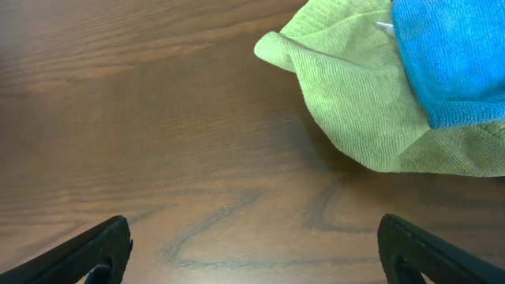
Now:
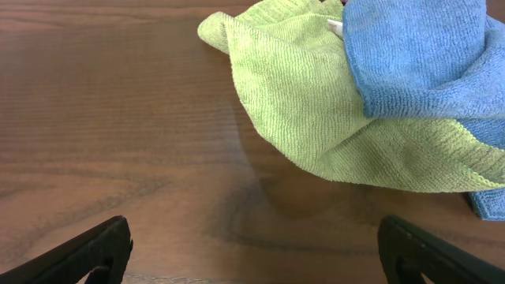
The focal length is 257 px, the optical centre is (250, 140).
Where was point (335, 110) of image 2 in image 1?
[402, 122]
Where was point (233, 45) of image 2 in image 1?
[303, 75]
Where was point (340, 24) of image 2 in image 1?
[390, 25]
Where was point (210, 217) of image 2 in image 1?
[304, 214]
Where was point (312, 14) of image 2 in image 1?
[359, 15]
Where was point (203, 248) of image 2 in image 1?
[304, 238]
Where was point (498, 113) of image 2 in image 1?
out of view
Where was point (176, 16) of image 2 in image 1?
[228, 35]
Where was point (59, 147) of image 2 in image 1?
[170, 174]
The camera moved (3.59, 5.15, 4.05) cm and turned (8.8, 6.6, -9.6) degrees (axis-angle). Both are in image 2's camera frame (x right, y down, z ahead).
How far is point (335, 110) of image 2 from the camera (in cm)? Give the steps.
In image 1: (402, 122)
Lens distortion: small
Corrected for the turn = (402, 122) rotated by (-8.8, -6.6, 9.6) degrees = (363, 183)
Shift in y = 183 − 110 = 73 px
Pixels from centre = 183 − 140 = 43 px
Depth = (focal length × move down − pixels from centre × move ahead) ÷ shift = (257 × 5.15 − 43 × 4.05) ÷ 73 = (1323.55 − 174.15) ÷ 73 = 1149.4 ÷ 73 = 15.7 cm
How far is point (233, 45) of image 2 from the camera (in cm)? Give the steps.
In image 1: (303, 75)
Lens distortion: small
Corrected for the turn = (303, 75) rotated by (-8.8, -6.6, 9.6) degrees = (278, 123)
Shift in y = 123 − 45 = 78 px
Pixels from centre = 123 − 140 = -17 px
Depth = (focal length × move down − pixels from centre × move ahead) ÷ shift = (257 × 5.15 − (-17) × 4.05) ÷ 78 = (1323.55 − (-68.85)) ÷ 78 = 1392.4 ÷ 78 = 17.9 cm
